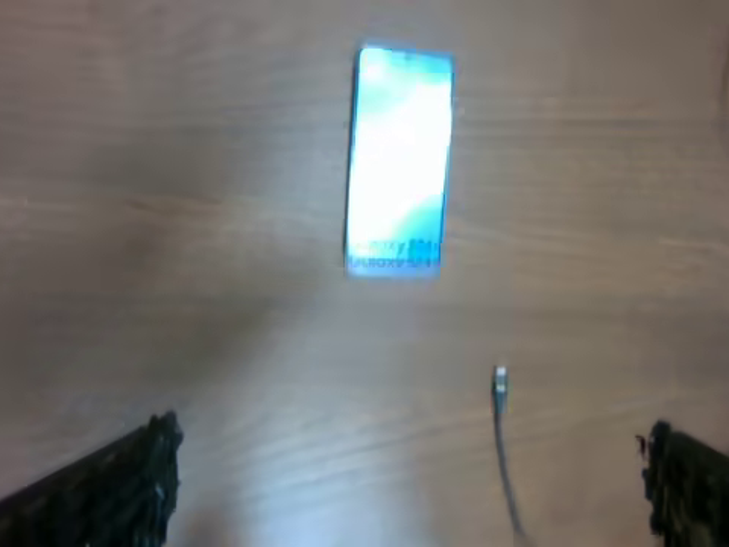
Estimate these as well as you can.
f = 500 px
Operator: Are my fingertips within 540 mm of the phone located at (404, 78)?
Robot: yes
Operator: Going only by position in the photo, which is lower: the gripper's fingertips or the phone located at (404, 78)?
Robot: the gripper's fingertips
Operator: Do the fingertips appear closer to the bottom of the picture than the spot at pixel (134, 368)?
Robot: yes
